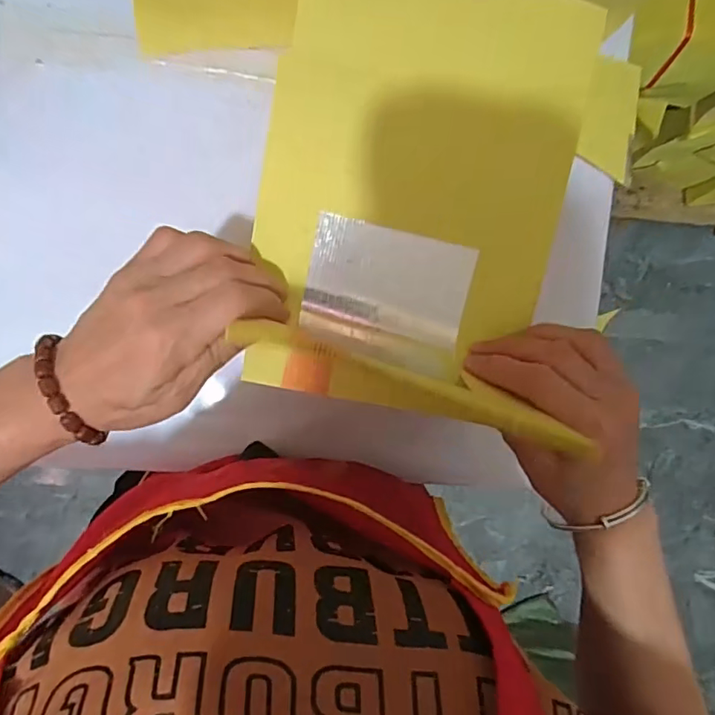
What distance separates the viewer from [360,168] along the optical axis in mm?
295

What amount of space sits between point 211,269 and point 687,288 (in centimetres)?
151.2

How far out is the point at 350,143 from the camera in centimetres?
29.2

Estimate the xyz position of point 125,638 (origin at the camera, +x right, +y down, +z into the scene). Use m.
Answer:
(-0.073, 0.088, 0.153)

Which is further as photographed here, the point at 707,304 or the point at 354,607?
the point at 707,304

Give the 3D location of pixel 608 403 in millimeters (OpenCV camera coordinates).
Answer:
(126, 25, 276)

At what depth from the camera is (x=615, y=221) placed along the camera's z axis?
4.373 ft

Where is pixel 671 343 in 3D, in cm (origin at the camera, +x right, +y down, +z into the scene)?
(82.4, -3.1, 146.3)

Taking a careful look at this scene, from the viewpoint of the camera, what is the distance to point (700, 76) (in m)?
0.822

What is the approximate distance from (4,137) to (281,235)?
0.273 meters

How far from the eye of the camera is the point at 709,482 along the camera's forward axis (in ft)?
4.906

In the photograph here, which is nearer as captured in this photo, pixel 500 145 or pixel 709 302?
pixel 500 145

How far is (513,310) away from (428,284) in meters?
0.053

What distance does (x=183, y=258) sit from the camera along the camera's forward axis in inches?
10.03

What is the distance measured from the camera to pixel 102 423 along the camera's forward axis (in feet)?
0.805

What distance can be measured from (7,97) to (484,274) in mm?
373

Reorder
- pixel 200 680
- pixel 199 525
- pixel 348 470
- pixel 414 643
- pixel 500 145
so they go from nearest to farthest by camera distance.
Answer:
1. pixel 200 680
2. pixel 414 643
3. pixel 199 525
4. pixel 500 145
5. pixel 348 470

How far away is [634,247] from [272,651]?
1.478m

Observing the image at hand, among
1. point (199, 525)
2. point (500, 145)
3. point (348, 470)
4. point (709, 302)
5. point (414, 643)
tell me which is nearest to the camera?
point (414, 643)

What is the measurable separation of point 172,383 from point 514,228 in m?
0.200

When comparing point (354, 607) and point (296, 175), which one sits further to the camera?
point (296, 175)

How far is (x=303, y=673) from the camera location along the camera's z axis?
0.153 metres

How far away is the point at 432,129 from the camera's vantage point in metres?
0.291
